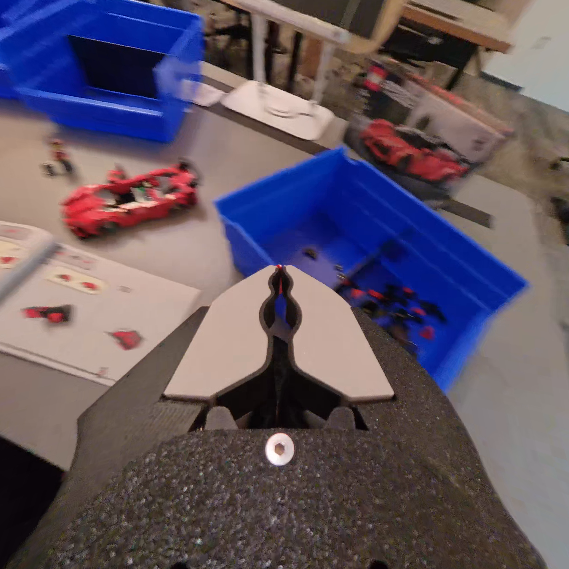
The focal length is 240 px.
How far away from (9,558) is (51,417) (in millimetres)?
155

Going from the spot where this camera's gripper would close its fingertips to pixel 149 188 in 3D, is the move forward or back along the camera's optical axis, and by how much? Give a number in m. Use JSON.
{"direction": "forward", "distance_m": 0.205}

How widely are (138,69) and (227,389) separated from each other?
61.4 cm

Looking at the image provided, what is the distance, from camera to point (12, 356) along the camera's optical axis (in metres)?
0.232

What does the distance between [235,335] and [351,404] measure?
0.042 metres

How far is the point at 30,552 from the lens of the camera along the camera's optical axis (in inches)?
1.58

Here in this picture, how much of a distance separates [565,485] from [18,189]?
75.8 cm

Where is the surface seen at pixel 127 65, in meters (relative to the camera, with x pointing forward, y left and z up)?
(0.431, 0.283, 0.396)

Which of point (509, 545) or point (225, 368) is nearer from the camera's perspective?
point (509, 545)

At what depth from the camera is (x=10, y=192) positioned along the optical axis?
322 millimetres

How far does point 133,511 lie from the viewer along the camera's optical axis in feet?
0.136

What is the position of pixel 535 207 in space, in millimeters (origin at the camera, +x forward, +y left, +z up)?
(1844, -1940, 594)

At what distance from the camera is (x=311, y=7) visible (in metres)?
0.389

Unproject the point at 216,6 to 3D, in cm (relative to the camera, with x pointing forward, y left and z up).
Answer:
(265.2, 75.9, 309.3)

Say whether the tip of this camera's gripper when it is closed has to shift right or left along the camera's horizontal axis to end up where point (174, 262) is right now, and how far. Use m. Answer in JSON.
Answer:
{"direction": "left", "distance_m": 0.142}

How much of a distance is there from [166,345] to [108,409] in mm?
22

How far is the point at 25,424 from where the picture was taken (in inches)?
8.22

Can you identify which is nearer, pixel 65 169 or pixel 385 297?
pixel 385 297

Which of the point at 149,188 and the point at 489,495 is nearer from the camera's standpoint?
the point at 489,495

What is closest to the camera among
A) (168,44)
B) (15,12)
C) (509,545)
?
(509,545)

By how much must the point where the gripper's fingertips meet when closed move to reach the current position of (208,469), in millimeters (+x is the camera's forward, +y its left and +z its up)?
(-97, 13, -45)

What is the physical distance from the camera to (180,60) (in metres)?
0.402

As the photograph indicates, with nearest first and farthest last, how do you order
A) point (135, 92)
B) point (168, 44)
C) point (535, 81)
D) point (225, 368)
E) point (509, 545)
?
point (509, 545) < point (225, 368) < point (135, 92) < point (168, 44) < point (535, 81)

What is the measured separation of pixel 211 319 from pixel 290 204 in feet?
0.914

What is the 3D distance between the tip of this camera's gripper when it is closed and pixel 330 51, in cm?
53.3

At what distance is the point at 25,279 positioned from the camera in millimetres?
268

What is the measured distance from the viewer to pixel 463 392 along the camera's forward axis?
29.2cm
